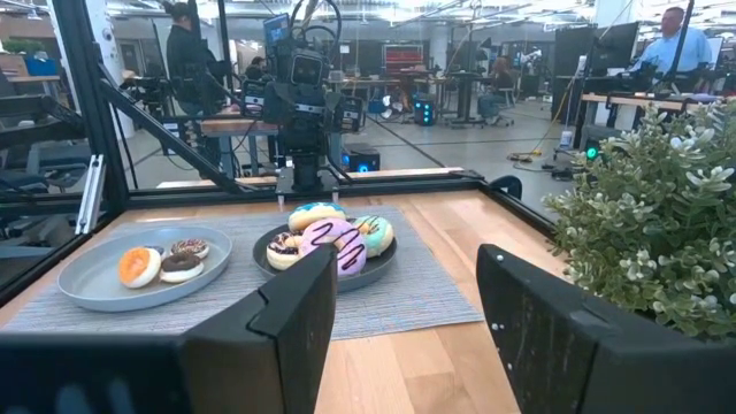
Q1. The dark plate at (376, 268): lateral and vertical shift needed to align the TCP? [mm] Roughly is fine. Reply in plain English.
A1. 1 mm left and 182 mm down.

Q2. How far does the TCP still need to travel forward to reach the level of the chocolate donut at (182, 266)? [mm] Roughly is fine. Reply in plain English.
A2. I'd say 304 mm.

Q3. Which way should the end effector shift to line up with the chocolate donut at (182, 266), left or right? Reply in plain English.
A3. Looks like left.

Q4. How far forward, along the gripper's axis, is the dark plate at (376, 268) from the tips of the jaws? [mm] Roughly is fine. Reply in plain English.
A4. Close to 310 mm.

